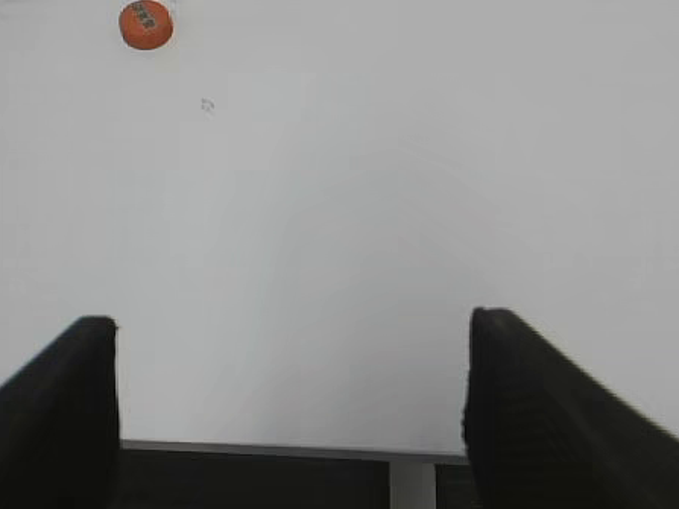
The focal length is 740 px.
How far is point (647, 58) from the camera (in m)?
0.436
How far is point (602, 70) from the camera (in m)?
0.432
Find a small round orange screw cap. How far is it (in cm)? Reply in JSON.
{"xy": [143, 22], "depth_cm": 42.6}
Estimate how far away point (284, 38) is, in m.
0.442
